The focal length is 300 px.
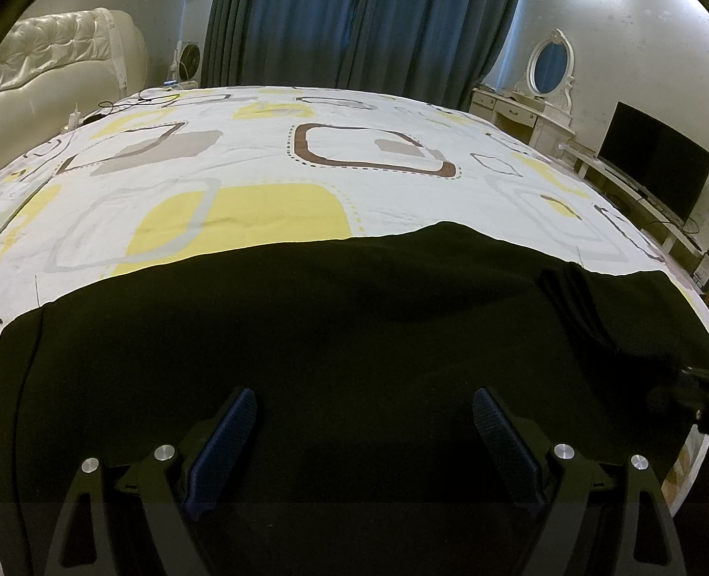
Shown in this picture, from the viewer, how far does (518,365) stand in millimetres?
131

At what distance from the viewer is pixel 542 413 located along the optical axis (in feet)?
0.368

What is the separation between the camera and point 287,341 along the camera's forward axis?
120mm

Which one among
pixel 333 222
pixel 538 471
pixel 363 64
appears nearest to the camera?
pixel 538 471

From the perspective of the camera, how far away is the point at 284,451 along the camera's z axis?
0.090 meters

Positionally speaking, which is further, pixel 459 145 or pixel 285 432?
pixel 459 145

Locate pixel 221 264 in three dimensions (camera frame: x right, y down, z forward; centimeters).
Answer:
(-6.6, -1.2, 13.8)

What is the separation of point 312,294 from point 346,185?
0.621 ft

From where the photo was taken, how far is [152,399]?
0.091 m

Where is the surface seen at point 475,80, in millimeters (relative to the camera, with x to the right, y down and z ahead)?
(1277, -2280, 2496)

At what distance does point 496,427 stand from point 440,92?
3.434 meters

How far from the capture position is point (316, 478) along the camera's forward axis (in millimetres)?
84

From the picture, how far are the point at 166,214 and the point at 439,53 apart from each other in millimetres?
3318

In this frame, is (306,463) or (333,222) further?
(333,222)

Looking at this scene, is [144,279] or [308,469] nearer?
[308,469]

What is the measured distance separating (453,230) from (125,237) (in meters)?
0.250

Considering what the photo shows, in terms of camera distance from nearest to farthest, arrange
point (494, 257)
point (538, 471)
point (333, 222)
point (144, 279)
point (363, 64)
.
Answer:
1. point (538, 471)
2. point (144, 279)
3. point (494, 257)
4. point (333, 222)
5. point (363, 64)

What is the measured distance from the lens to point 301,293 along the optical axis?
5.22 inches

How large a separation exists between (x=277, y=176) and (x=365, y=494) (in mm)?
287

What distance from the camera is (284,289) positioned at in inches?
5.22

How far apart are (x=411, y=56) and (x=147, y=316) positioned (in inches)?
129.19

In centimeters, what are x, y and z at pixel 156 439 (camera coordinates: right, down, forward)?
(-7.4, 5.4, 8.3)

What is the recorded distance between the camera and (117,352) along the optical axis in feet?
0.319
